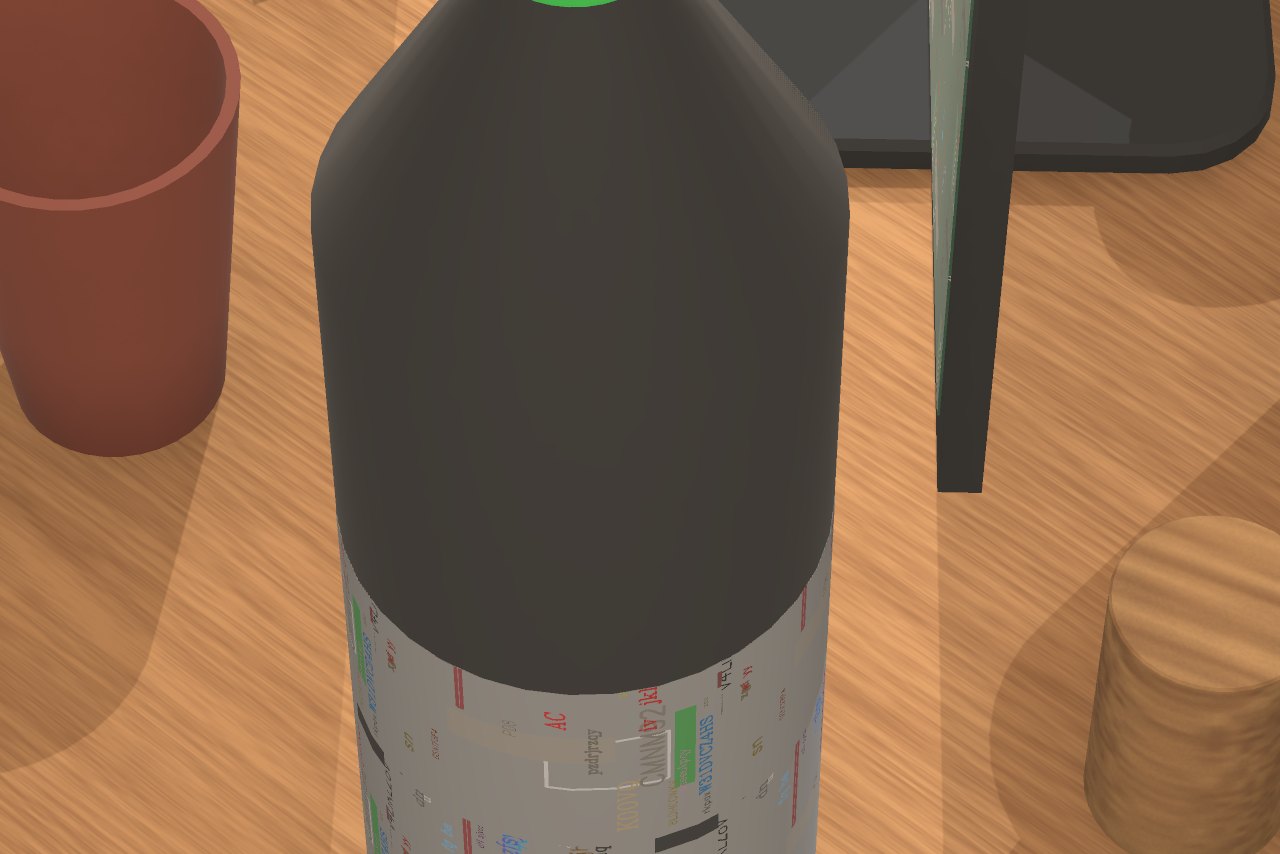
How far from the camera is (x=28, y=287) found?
946mm

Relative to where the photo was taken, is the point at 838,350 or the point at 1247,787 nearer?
the point at 838,350

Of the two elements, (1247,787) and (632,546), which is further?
(1247,787)

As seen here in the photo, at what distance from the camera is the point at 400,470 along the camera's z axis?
741mm

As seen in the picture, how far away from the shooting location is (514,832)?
0.81 meters

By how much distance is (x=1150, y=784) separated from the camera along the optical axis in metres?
0.91

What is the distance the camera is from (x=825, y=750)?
951mm

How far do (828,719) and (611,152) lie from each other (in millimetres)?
286

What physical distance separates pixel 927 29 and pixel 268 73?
156mm

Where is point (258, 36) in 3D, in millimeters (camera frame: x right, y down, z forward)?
(-91, -93, 1076)

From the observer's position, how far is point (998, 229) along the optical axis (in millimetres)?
759

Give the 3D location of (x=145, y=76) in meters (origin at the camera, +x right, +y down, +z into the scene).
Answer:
(-0.106, -0.075, 0.974)

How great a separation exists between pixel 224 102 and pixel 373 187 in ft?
0.74

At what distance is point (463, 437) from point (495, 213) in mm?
42

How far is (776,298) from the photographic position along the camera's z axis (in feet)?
2.35

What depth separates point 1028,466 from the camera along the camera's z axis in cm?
99.7

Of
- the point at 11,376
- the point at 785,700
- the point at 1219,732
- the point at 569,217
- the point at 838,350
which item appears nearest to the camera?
the point at 569,217

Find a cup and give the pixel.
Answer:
(125,260)
